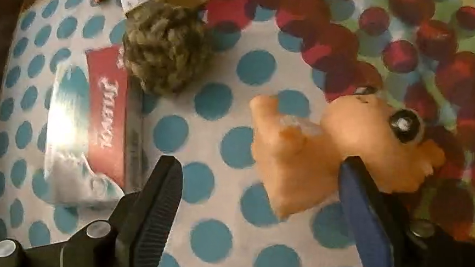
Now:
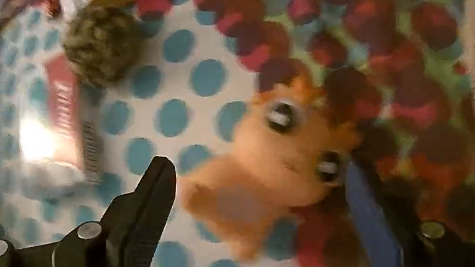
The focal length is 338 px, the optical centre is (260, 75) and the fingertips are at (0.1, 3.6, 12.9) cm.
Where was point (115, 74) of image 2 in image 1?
[179, 85]
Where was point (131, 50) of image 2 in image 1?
[203, 62]
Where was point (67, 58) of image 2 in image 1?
[125, 55]
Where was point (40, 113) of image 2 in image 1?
[74, 107]
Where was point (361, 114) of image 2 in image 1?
[447, 174]
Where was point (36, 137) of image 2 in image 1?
[65, 133]
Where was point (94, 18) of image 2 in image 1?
[170, 17]
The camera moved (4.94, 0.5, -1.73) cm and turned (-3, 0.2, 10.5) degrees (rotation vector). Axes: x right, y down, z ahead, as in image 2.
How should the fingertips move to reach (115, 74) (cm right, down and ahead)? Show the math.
Match in image 1: (179, 85)
Lens distortion: too large to triangulate
Depth ≈ 21.0 cm
Right of the camera ≈ -9.6 cm
Down from the camera ≈ -0.1 cm
From the fingertips = (right, down, depth) - fingertips = (-9.6, -0.1, 21.0) - (0.1, 3.6, 12.9) = (-9.7, -3.7, 8.1) cm
If I closed now, would that point be between the fingertips? no
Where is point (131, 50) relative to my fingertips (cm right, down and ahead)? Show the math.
Match in image 1: (203, 62)
Lens distortion: too large to triangulate
Depth ≈ 20.8 cm
Right of the camera ≈ -8.4 cm
Down from the camera ≈ -1.6 cm
From the fingertips = (right, down, depth) - fingertips = (-8.4, -1.6, 20.8) - (0.1, 3.6, 12.9) = (-8.5, -5.2, 7.9) cm
If I closed now, would that point be between the fingertips? no
